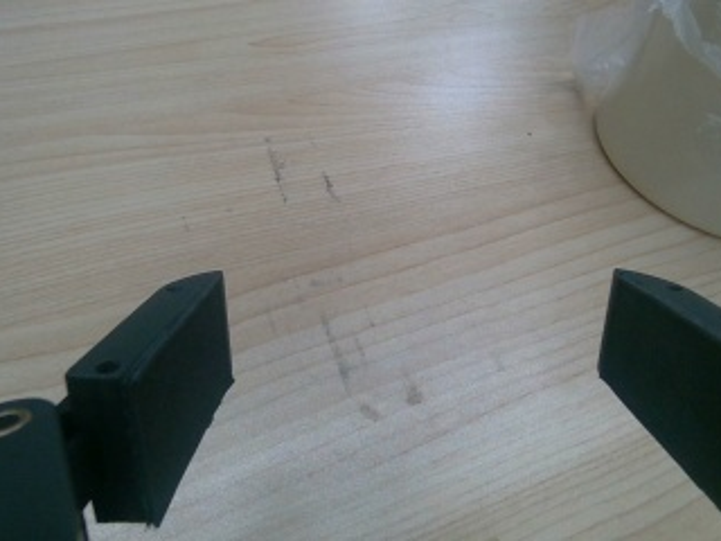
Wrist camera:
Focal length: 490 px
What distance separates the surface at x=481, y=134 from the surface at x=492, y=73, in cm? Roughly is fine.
5 cm.

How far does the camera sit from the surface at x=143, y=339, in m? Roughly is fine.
0.07 m.

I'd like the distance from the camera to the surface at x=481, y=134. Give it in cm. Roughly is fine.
25 cm.

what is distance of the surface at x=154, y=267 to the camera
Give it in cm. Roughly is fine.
19 cm.

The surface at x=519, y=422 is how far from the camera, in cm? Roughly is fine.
17 cm.

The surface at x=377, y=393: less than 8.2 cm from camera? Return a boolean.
False

